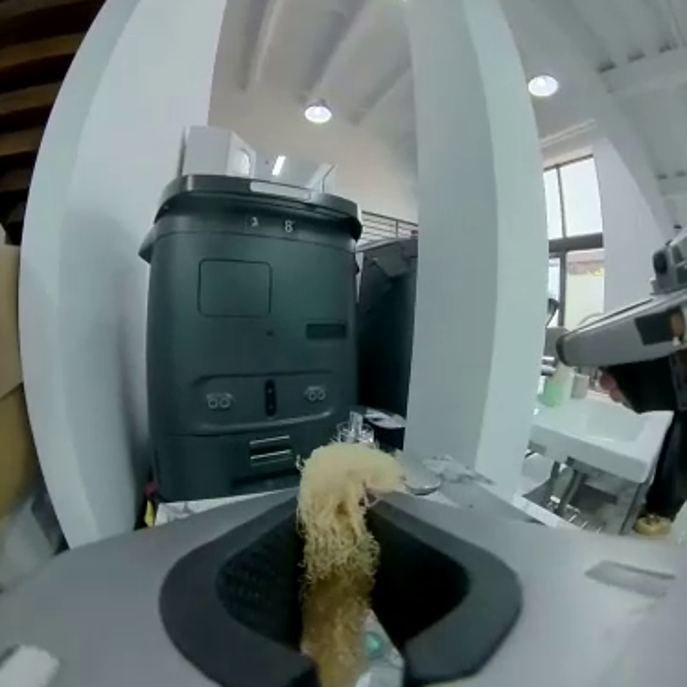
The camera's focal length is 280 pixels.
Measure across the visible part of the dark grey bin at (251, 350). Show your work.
Actual size ≈ 50.7 cm
Edges: (147, 337), (356, 326)
Size in the image = √((356 - 147)² + (337 - 326)²) = 209 px
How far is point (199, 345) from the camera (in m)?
0.557
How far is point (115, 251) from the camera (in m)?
0.600
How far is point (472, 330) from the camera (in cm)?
52.1
